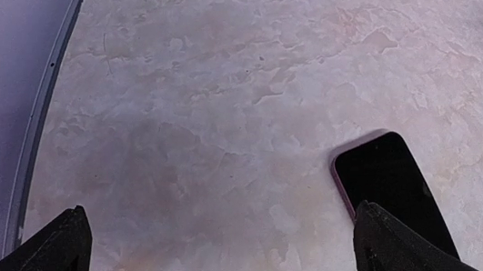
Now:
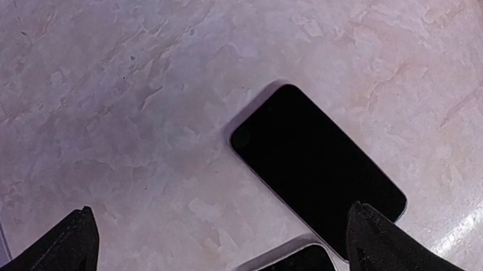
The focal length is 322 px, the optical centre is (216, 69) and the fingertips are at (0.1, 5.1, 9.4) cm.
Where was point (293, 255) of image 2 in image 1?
out of view
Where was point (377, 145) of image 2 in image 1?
[450, 215]
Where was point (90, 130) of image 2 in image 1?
[194, 101]
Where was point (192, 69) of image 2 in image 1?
[313, 90]
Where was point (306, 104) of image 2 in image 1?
[406, 155]
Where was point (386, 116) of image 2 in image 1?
[462, 194]
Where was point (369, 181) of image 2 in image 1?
[440, 243]
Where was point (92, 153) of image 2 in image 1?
[187, 122]
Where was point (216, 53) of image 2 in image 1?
[338, 85]
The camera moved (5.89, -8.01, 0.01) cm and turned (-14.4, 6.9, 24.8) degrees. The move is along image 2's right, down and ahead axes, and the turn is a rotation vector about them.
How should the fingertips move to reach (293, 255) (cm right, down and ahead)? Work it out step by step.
In image 1: out of view, so can't triangulate
Depth by eye ≈ 20.3 cm
Right of the camera ≈ 5.6 cm
Down from the camera ≈ 13.6 cm
Offset = (right, down, depth) − fingertips = (5.6, 13.6, 20.3) − (0.1, 5.1, 9.4) = (5.5, 8.5, 10.9) cm
Between the fingers? no
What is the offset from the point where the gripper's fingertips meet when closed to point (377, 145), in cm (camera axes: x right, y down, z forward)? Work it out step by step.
In image 1: (450, 215)
Lens distortion: significant, but it mostly cancels in the depth
With the camera's turn undone = (450, 215) rotated by (14.4, -6.9, -24.8) degrees = (407, 32)
Parallax in y = 32 − 145 = -113 px
Pixels from centre = 32 − 69 = -37 px
Depth = (focal length × move down − pixels from centre × move ahead) ÷ parallax = (322 × (-8.01) − (-37) × 0.01) ÷ (-113) = (-2579.22 − (-0.37)) ÷ (-113) = -2578.85 ÷ (-113) = 22.8 cm
Right of the camera ≈ 12.7 cm
Down from the camera ≈ 6.0 cm
Offset = (right, down, depth) − fingertips = (12.7, 6.0, 22.8) − (0.1, 5.1, 9.4) = (12.6, 0.9, 13.4) cm
Between the fingers? no
